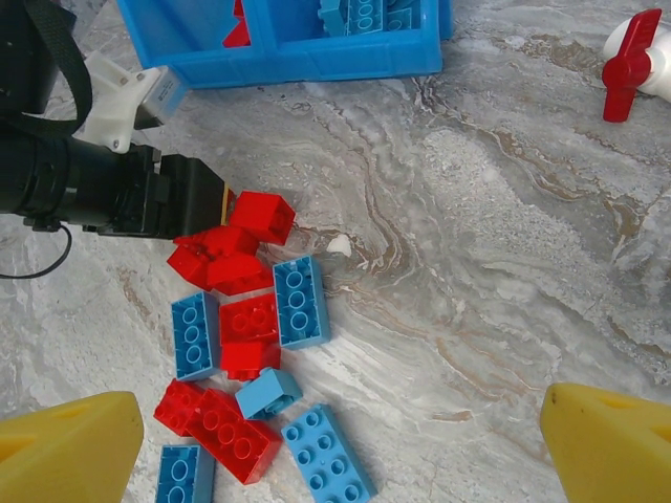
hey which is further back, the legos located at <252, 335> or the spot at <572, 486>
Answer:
The legos located at <252, 335>.
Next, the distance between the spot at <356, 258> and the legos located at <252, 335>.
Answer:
9.9 centimetres.
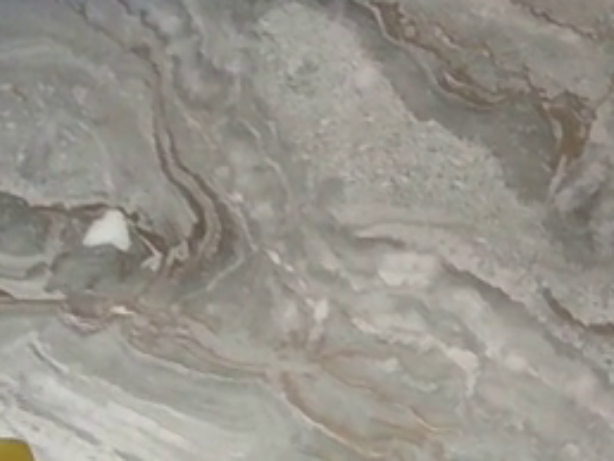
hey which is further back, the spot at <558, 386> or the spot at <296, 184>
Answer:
The spot at <296, 184>.
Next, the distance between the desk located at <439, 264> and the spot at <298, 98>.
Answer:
10.4 centimetres.
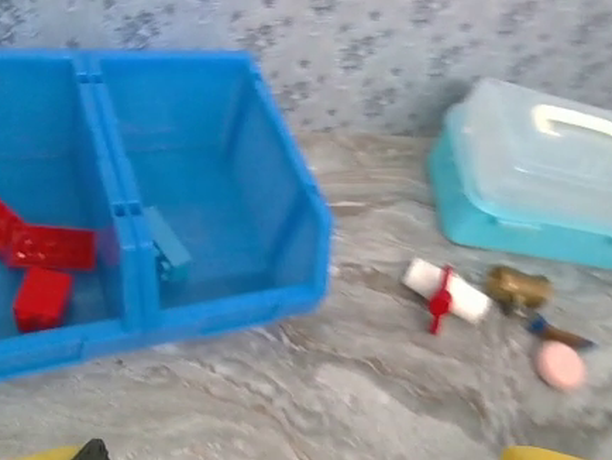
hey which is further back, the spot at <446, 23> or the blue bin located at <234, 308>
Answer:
The spot at <446, 23>.
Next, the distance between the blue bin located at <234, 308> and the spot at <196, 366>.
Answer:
6.4 centimetres.
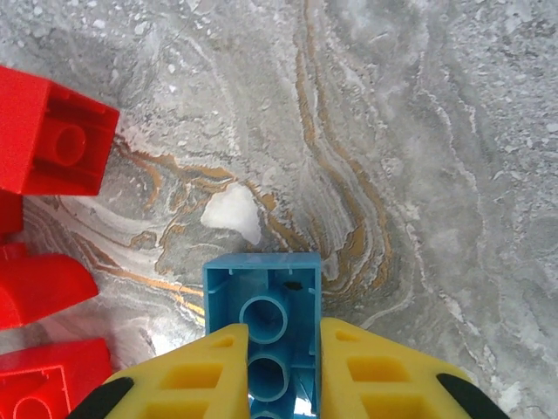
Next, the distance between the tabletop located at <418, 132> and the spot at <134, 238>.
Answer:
10.2 centimetres.
